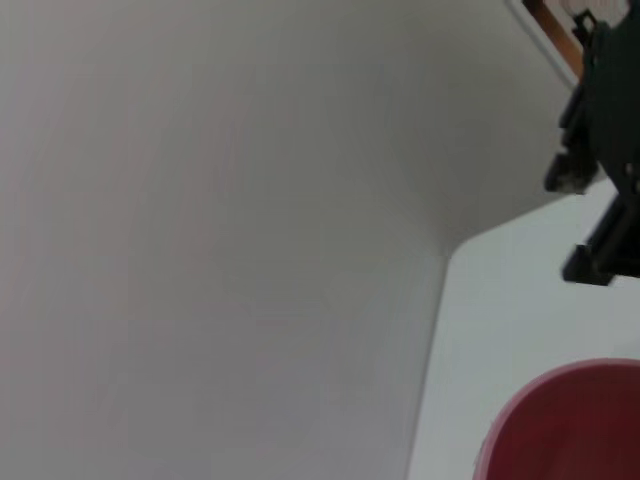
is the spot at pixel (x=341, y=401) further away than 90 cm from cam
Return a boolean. false
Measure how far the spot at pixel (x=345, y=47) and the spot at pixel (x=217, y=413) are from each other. approximately 41.1 cm
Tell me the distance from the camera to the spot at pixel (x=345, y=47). approximately 65.1 cm
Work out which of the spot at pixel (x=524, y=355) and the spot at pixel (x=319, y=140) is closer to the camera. the spot at pixel (x=524, y=355)
